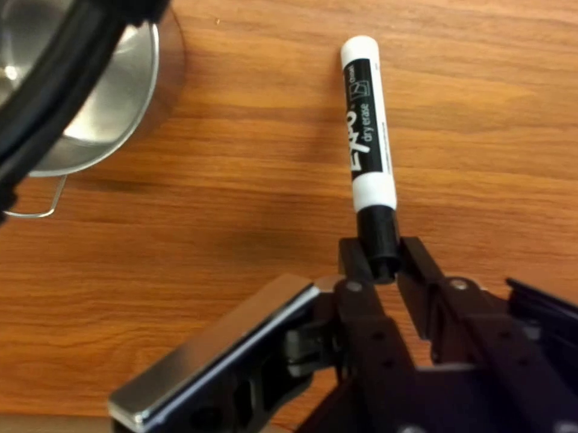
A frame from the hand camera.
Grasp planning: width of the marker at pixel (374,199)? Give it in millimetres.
Roughly 16 millimetres.
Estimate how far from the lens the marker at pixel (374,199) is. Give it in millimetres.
Estimated at 172 millimetres.
